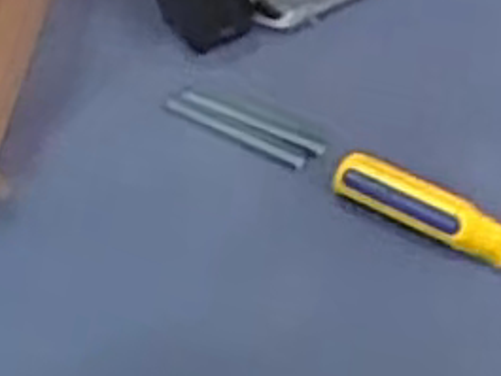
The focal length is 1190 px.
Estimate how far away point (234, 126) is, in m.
0.754
